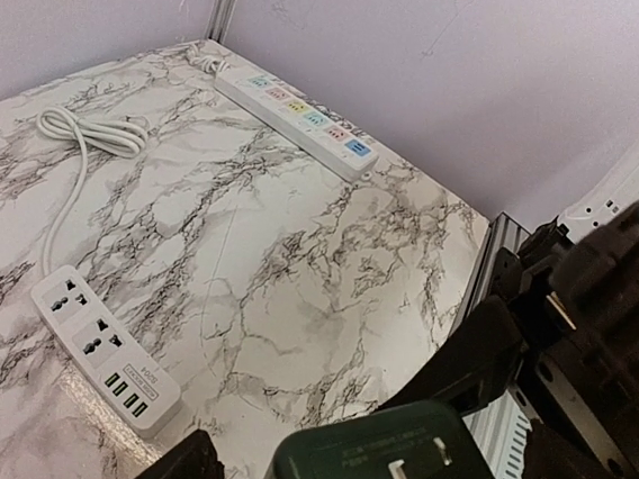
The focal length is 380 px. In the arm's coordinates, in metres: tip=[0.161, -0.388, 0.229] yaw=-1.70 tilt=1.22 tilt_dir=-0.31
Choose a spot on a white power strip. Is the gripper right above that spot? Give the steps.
White power strip: pixel (138, 389)
Where the gripper would land: (370, 454)
Offset right in the picture ≈ -0.097 m
Offset up in the picture ≈ 0.065 m
Picture right, in the arm's axes = (cos(yaw), sin(yaw)) = (cos(-1.70), sin(-1.70)) = (-0.129, -0.992)
Picture up, in the arm's axes = (-sin(yaw), cos(yaw)) = (0.992, -0.129)
Move = offset right · picture right + offset up · picture up = -0.097 · (-0.129, -0.992) + 0.065 · (0.992, -0.129) = (0.077, 0.088) m
Target = tip + move = (0.161, -0.388) + (0.077, 0.088) = (0.238, -0.300) m
Distance to move = √(0.077² + 0.088²) = 0.117 m
Lined up (within 0.02 m)? 0.117 ≥ 0.02, so no
